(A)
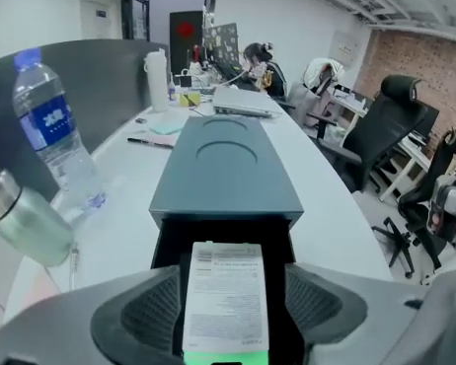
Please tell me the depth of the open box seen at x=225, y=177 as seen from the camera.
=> 163 mm
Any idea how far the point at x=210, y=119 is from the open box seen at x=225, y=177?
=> 178 mm
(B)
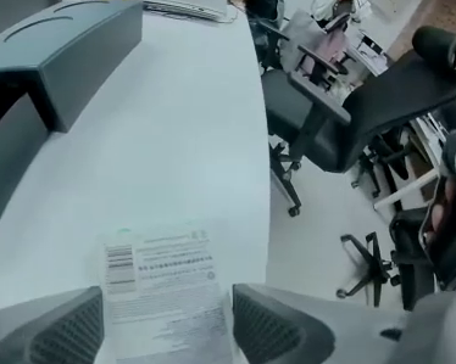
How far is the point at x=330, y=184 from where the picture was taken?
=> 1534 mm
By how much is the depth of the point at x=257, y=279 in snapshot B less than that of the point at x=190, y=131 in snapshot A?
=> 111 mm
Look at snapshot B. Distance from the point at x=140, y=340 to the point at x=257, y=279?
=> 89 mm
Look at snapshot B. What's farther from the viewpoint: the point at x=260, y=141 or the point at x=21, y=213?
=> the point at x=260, y=141
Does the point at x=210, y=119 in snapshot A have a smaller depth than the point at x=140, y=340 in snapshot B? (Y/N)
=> N
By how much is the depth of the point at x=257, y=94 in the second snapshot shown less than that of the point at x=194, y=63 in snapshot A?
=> 626 mm
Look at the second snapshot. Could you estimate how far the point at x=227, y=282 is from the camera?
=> 118 mm
